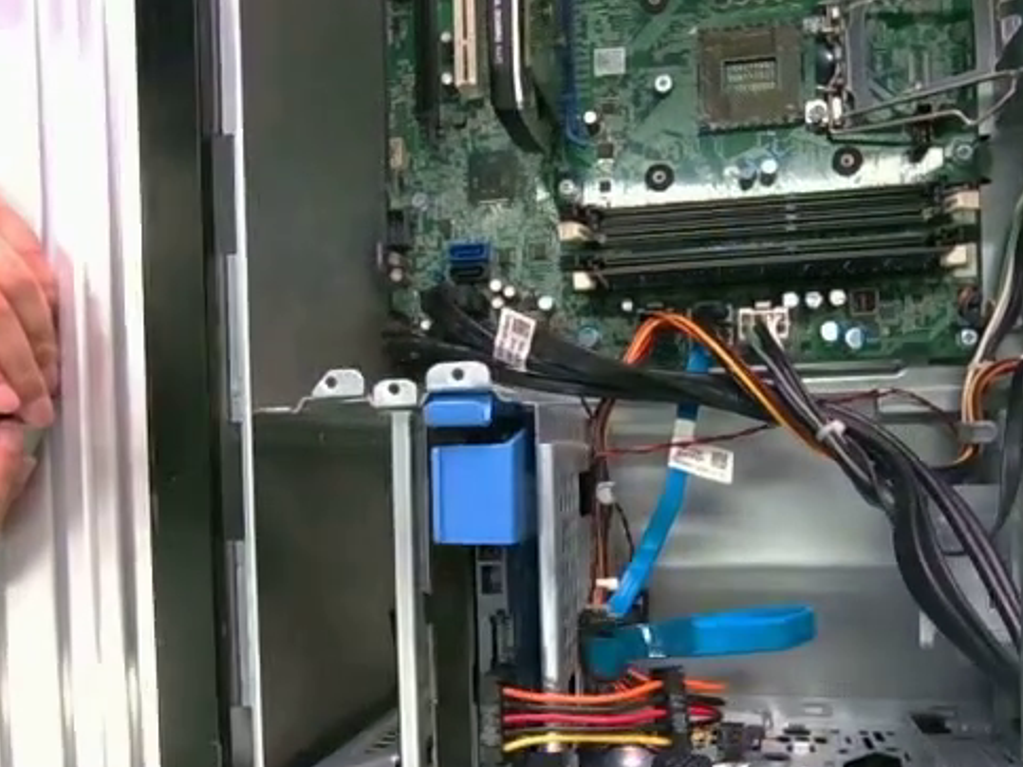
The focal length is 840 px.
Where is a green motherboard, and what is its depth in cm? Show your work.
Position in the image: (671, 174)
Opposite edges: (389, 158), (983, 158)
Size in the image = 983 − 389 = 594 px
Actual size ≈ 24.6 cm
Distance = focal length × actual size / size in the image = 840 × 24.6 / 594 = 34.8 cm
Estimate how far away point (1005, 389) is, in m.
0.30
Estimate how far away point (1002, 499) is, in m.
0.26
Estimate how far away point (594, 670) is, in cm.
26.8
